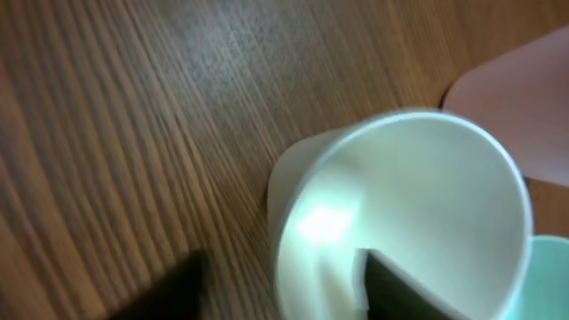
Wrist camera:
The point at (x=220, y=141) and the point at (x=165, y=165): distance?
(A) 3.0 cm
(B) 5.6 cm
A
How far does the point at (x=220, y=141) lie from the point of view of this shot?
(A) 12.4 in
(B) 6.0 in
B
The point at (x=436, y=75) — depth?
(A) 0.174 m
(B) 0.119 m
A
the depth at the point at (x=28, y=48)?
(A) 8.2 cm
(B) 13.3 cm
B
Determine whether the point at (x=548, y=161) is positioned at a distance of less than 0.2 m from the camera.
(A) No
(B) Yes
B
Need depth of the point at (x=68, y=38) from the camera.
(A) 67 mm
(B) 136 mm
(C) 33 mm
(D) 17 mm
B
